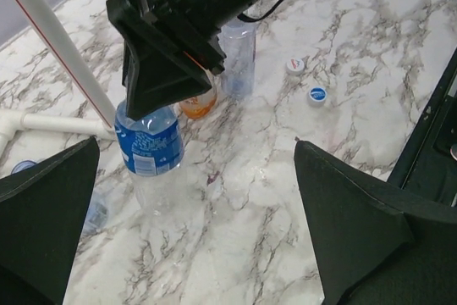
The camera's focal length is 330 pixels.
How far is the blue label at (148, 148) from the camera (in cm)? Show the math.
True size ≈ 6.1 cm
Edge pixels: (122, 149), (182, 148)
Size in pixels = sqrt((182 - 122)^2 + (149 - 148)^2) = 60 px
Depth = focal length * true size / size in pixels = 330 * 6.1 / 60 = 33.5 cm
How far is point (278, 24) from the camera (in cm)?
65.2
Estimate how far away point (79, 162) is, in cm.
12.8
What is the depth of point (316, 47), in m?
0.619
